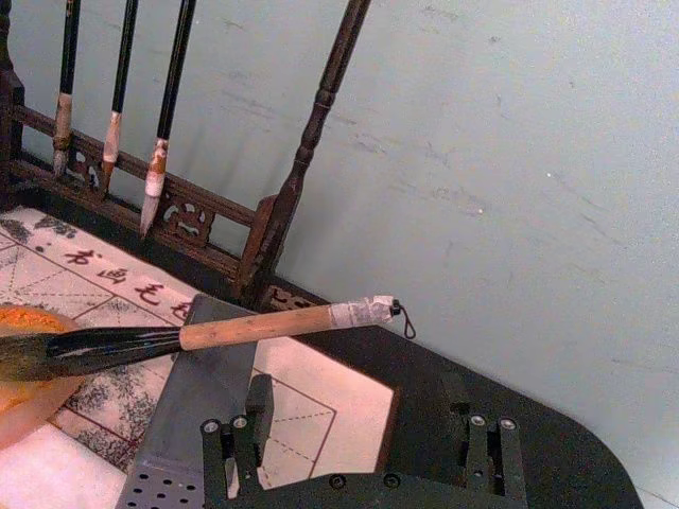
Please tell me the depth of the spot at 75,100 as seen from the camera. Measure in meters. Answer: Around 0.459 m
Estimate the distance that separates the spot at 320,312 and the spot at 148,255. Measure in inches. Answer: Around 10.0 in
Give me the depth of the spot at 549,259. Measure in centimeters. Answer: Around 38.1 cm
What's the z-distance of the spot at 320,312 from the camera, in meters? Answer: Around 0.214 m
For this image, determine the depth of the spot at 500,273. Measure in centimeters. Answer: Around 39.8 cm
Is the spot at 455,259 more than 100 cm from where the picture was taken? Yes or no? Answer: No
